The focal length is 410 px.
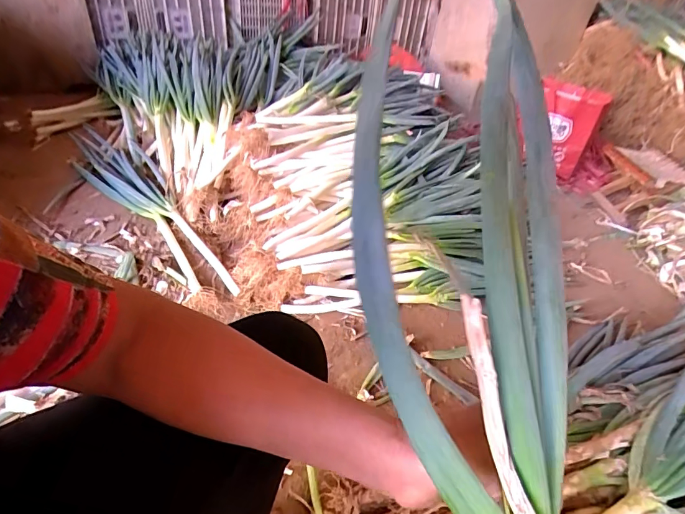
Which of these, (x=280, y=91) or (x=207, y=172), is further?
(x=280, y=91)

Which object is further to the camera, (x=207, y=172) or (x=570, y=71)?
(x=570, y=71)

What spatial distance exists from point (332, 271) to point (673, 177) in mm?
1230

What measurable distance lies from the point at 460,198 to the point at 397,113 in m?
0.375

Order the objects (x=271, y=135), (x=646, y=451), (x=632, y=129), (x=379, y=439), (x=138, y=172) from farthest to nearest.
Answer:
1. (x=632, y=129)
2. (x=138, y=172)
3. (x=271, y=135)
4. (x=646, y=451)
5. (x=379, y=439)

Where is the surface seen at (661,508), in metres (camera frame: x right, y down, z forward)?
(0.414, 0.326, 0.534)

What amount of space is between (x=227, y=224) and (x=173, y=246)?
154 mm

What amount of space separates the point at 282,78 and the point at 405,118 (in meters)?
0.530

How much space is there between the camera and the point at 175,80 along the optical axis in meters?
1.406

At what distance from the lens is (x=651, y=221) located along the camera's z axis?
126.3 cm

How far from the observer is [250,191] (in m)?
1.155

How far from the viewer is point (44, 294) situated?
0.249m

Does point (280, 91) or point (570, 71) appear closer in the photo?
point (280, 91)

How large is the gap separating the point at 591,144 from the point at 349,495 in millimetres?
1754

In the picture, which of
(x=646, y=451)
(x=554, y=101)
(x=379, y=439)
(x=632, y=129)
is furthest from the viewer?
(x=632, y=129)

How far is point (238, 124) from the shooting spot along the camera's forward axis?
117.1cm

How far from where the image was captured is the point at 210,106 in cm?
133.0

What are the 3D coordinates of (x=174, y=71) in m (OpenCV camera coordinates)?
(-0.573, -0.633, 1.407)

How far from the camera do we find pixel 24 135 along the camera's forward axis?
4.687 feet

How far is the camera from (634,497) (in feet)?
1.748

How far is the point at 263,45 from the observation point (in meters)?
1.609

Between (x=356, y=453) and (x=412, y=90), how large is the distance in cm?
141.9

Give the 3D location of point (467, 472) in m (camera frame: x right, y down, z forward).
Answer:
(0.068, 0.116, 0.222)
